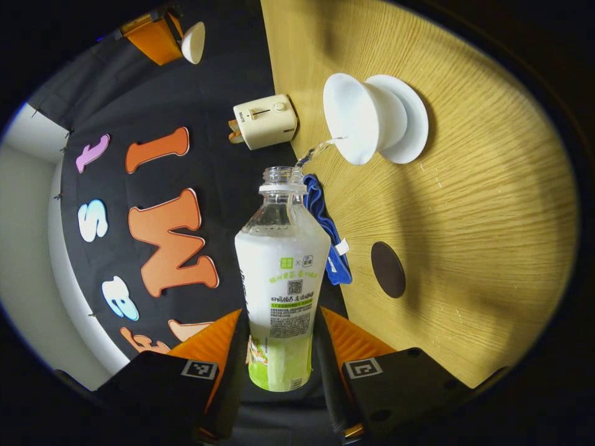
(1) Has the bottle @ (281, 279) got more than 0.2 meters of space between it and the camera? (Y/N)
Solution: N.
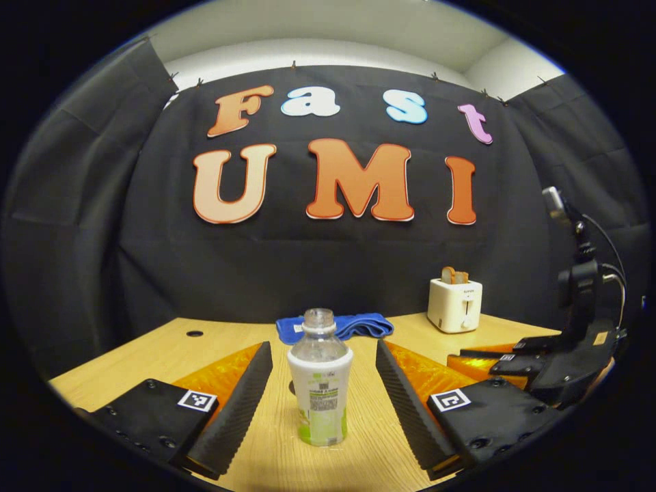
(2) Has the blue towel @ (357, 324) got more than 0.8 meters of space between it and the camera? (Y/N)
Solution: N.
